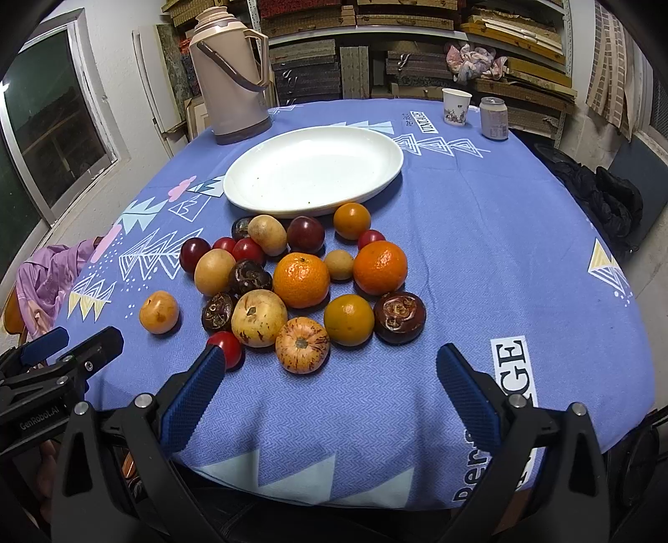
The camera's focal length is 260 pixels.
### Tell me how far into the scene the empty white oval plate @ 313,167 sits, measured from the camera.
36.6 centimetres

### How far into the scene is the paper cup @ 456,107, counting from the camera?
43.8 centimetres

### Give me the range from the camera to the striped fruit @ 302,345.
17.0 centimetres

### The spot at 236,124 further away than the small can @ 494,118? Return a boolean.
true

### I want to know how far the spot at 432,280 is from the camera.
22.0 centimetres

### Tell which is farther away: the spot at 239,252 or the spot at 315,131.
the spot at 315,131

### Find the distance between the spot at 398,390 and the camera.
16.3 centimetres

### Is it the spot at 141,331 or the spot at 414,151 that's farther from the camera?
the spot at 414,151

